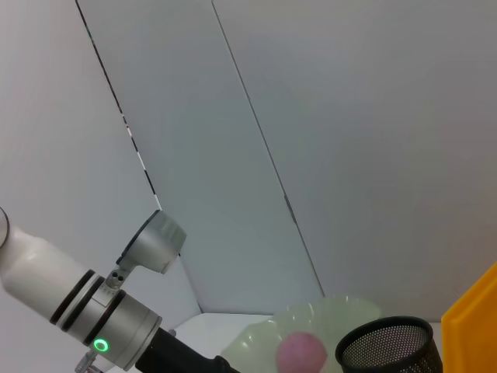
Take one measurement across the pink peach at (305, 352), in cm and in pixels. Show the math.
Real size ≈ 6.3 cm
Opposite edges: (276, 352), (325, 352)
Apparent size = 325 - 276 = 49 px
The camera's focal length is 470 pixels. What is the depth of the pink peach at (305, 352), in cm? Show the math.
Depth = focal length * real size / apparent size = 470 * 6.3 / 49 = 60.4 cm
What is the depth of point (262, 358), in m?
0.644
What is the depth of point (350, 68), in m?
0.576
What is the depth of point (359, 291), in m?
0.693
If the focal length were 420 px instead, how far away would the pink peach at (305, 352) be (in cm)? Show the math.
Depth = focal length * real size / apparent size = 420 * 6.3 / 49 = 54.0 cm
